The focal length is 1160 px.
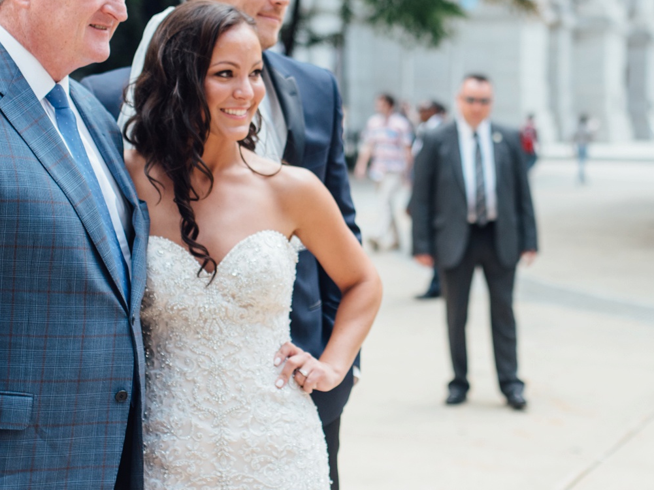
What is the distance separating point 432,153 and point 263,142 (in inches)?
172

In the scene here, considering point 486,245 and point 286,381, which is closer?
point 286,381

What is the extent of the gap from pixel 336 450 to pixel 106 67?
67.0 feet

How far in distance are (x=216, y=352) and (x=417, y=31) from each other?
893 inches

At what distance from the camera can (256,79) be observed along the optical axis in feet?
8.50

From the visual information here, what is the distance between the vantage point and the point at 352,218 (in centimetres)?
323

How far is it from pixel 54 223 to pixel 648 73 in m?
55.4

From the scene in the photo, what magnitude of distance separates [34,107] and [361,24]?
25873 millimetres

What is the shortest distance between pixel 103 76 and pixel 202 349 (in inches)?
42.9

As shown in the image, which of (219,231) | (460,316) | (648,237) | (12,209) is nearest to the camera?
(12,209)

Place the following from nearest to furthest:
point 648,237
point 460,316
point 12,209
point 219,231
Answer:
1. point 12,209
2. point 219,231
3. point 460,316
4. point 648,237

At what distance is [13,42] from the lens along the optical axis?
2307 millimetres

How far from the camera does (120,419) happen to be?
229 cm

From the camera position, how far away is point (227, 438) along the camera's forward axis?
98.8 inches

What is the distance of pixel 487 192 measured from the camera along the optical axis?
712 cm

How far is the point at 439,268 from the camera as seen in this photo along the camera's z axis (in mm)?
7347

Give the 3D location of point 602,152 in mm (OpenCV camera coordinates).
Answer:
(10428, -3519, 43449)

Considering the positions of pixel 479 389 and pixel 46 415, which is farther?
pixel 479 389

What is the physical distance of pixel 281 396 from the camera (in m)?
2.58

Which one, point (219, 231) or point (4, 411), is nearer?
point (4, 411)

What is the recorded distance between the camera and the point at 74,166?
2.27 metres

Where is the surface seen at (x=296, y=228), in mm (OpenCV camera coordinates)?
(-71, -38, 2703)

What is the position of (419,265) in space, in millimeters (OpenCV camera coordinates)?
(1072, 243, 13415)
